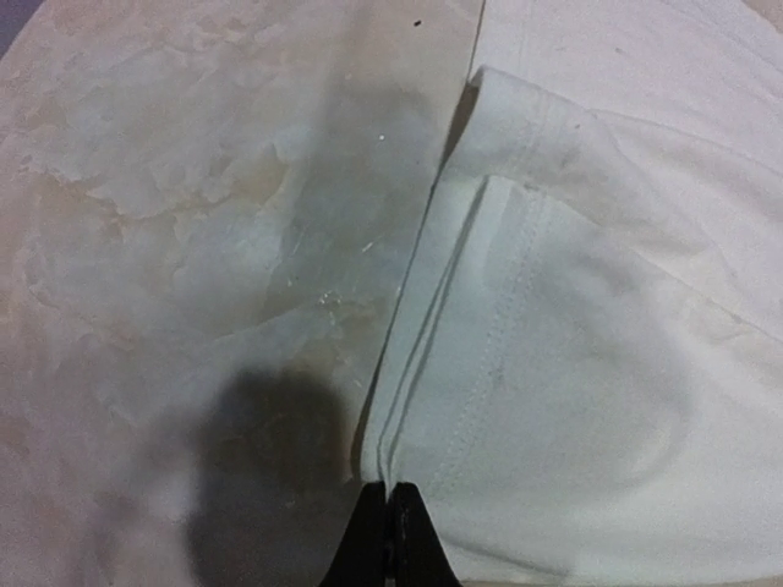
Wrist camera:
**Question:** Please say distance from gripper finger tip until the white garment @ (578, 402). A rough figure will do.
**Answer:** 64 mm

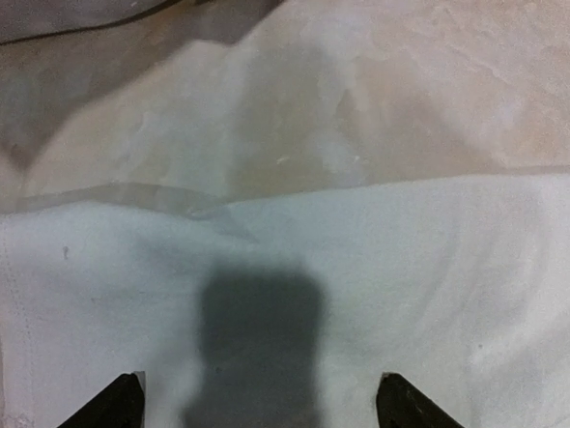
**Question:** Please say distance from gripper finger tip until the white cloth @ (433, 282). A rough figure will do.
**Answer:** 69 mm

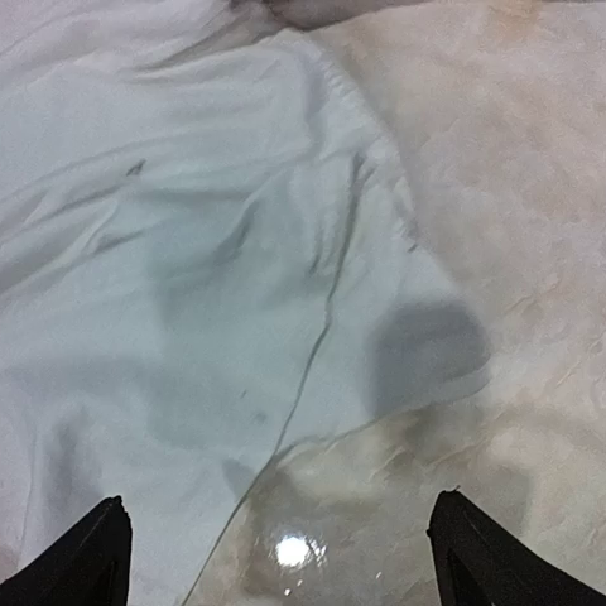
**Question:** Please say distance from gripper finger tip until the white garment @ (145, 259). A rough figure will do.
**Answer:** 131 mm

